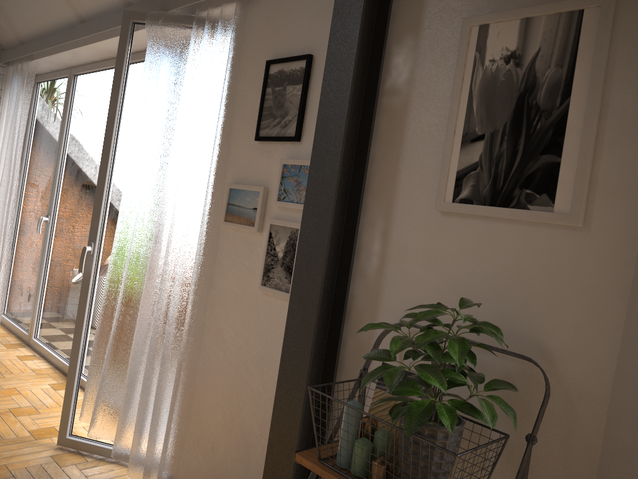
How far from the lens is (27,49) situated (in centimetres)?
427

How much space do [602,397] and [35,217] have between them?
4.61 metres

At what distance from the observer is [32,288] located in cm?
457

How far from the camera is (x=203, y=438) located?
2323mm

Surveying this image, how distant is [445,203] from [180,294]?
136 cm

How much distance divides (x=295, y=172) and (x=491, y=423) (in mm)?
1191

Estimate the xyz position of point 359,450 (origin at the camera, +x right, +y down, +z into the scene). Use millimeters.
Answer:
(100, 574, 1352)

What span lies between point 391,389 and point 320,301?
2.03 feet

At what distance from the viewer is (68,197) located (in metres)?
4.25

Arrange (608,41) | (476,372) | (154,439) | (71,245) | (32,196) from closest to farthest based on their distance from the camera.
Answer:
(608,41) < (476,372) < (154,439) < (71,245) < (32,196)

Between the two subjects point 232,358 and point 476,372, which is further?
point 232,358

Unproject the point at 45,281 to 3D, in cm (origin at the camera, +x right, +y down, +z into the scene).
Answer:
(-219, 52, 442)

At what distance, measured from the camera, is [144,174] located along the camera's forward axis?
2682 millimetres

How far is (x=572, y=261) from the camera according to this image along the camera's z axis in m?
1.36

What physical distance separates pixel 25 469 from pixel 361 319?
186 cm

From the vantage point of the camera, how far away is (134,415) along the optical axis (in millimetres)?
2606

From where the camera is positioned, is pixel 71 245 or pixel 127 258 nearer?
pixel 127 258

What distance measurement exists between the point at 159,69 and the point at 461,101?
1.68 m

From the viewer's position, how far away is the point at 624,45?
52.6 inches

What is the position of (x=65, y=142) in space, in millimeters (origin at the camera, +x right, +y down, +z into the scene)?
(-2017, -583, 4386)

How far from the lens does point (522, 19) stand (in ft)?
4.95

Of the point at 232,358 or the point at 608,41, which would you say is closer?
the point at 608,41

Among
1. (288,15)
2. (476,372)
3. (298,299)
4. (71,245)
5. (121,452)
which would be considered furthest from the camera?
(71,245)
